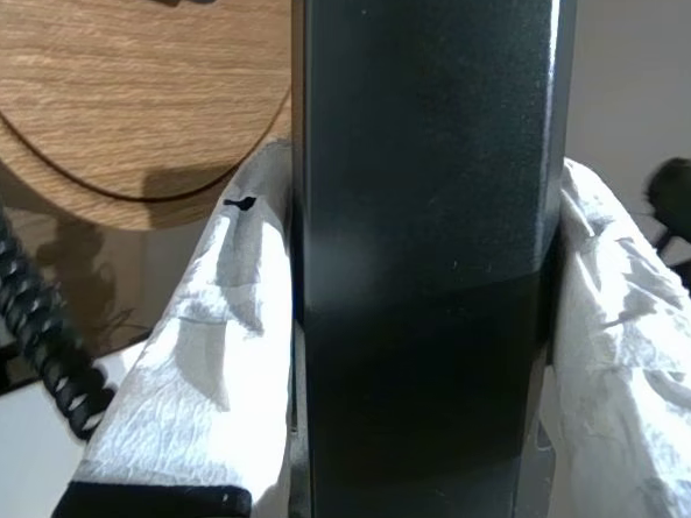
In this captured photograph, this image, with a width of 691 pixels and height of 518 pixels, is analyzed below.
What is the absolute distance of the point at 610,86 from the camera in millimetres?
961

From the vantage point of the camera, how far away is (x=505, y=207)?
0.372ft

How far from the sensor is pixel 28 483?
56.9 centimetres

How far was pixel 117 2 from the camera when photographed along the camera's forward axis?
396 mm

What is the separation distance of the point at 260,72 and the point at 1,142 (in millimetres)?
219

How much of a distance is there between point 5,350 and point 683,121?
822 mm

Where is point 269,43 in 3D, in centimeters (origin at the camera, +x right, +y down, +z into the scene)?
(-5.3, -15.2, 52.5)

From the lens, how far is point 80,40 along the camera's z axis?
1.246ft

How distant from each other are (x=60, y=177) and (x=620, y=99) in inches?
30.63

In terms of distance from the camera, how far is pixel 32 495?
569 millimetres

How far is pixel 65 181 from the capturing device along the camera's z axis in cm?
38.2

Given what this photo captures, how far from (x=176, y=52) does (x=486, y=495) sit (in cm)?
37.4

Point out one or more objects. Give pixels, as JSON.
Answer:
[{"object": "glossy black phone handset", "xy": [430, 69]}]

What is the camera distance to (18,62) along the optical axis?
1.145 feet

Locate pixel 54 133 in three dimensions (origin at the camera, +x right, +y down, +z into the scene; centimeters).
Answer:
(-14.6, -6.3, 37.4)
